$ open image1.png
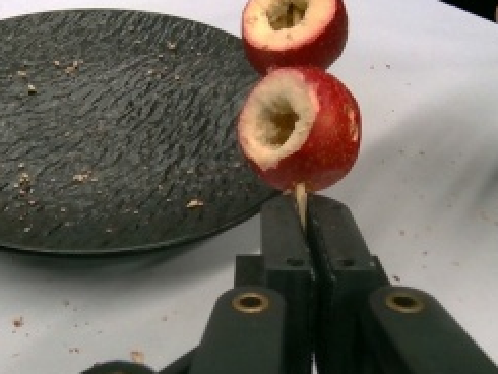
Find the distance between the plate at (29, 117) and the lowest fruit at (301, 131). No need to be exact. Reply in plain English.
A straight line from the plate at (29, 117) to the lowest fruit at (301, 131) would be 7 inches long.
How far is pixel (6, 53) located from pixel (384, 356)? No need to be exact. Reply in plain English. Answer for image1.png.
Between pixel (6, 53) and pixel (384, 356), the distance is 11 inches.
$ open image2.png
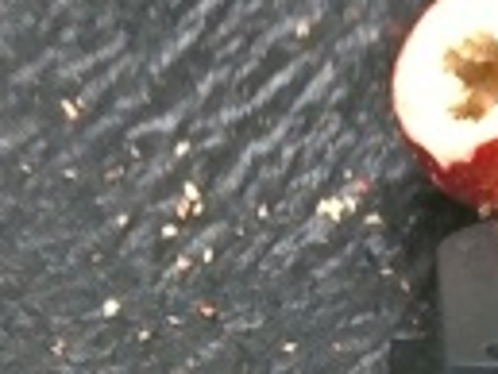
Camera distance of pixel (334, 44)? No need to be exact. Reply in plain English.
Relative to the camera, pixel (334, 44) sits at a depth of 6 inches.
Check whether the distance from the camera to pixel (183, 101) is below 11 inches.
yep
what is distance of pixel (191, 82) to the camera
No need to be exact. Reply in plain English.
Seen from the camera, pixel (191, 82) lies at a depth of 6 inches.
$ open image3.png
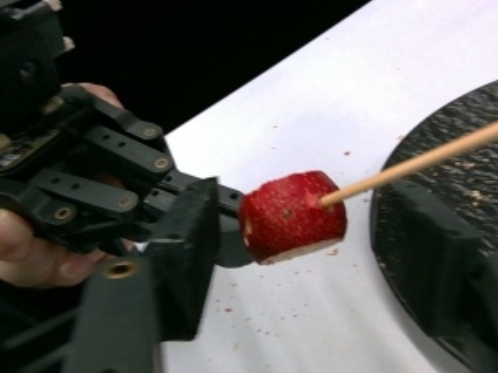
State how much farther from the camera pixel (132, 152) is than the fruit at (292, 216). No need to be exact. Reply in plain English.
The offset in depth of pixel (132, 152) relative to the fruit at (292, 216) is 2 inches.
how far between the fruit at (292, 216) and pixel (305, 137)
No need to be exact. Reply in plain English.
Going straight from the fruit at (292, 216) to pixel (305, 137) covers 10 inches.
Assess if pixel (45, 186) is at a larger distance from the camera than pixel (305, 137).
nope
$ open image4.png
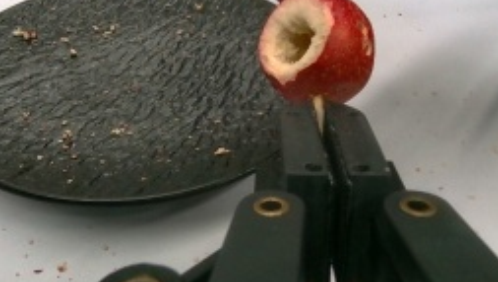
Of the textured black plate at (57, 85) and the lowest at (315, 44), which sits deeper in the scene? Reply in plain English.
Of the textured black plate at (57, 85) and the lowest at (315, 44), the more distant from the viewpoint is the textured black plate.
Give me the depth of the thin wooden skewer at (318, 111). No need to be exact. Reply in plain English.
Looking through the camera, the thin wooden skewer at (318, 111) is about 4 inches away.
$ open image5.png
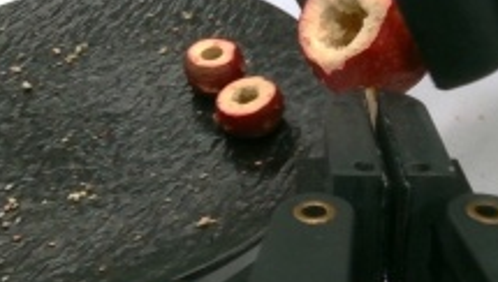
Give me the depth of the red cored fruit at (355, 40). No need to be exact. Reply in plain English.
Looking through the camera, the red cored fruit at (355, 40) is about 4 inches away.
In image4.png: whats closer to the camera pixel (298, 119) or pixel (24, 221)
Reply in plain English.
Comparing pixel (298, 119) with pixel (24, 221), the nearer to the camera is pixel (298, 119).
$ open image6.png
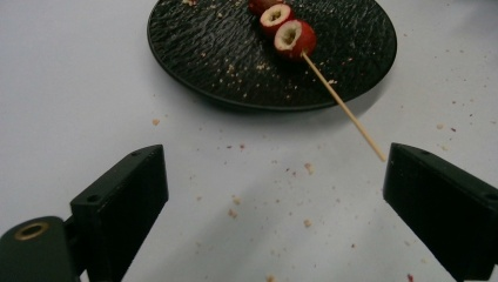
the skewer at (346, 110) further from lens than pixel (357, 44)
nope
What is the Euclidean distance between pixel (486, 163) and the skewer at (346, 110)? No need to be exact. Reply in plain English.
The direct distance between pixel (486, 163) and the skewer at (346, 110) works out to 4 inches.
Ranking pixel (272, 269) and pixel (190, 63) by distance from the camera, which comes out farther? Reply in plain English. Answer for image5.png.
From the camera's viewpoint, the farther of pixel (272, 269) and pixel (190, 63) is pixel (190, 63).
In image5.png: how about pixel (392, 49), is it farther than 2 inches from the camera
yep
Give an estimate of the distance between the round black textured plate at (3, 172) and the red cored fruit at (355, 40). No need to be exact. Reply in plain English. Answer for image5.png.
The real-world distance between the round black textured plate at (3, 172) and the red cored fruit at (355, 40) is approximately 7 inches.
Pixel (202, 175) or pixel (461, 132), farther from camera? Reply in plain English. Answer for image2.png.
Measured from the camera, the farther of pixel (202, 175) and pixel (461, 132) is pixel (202, 175).
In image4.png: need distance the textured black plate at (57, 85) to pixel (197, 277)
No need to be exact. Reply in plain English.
Pixel (197, 277) lies at a distance from the textured black plate at (57, 85) of about 8 inches.
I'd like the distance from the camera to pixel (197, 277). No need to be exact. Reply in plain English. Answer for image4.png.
The estimated depth of pixel (197, 277) from the camera is 3 inches.
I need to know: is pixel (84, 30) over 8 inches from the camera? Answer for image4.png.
yep
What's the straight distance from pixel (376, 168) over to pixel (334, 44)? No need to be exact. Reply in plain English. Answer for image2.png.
The actual distance between pixel (376, 168) and pixel (334, 44) is close to 1 inch.
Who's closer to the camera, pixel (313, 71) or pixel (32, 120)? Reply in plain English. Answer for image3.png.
Between pixel (313, 71) and pixel (32, 120), the lens is nearest to pixel (32, 120).
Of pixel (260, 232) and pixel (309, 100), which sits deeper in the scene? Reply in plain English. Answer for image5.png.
Of pixel (260, 232) and pixel (309, 100), the camera is farther from pixel (309, 100).
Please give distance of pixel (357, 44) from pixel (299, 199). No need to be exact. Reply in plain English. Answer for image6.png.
Pixel (299, 199) lies at a distance from pixel (357, 44) of about 6 inches.
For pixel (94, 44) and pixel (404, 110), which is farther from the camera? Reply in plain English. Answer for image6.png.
Ranking pixel (94, 44) and pixel (404, 110) by depth, the farther comes out as pixel (94, 44).
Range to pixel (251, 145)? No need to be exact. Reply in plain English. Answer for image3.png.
Pixel (251, 145) is at a depth of 15 inches.
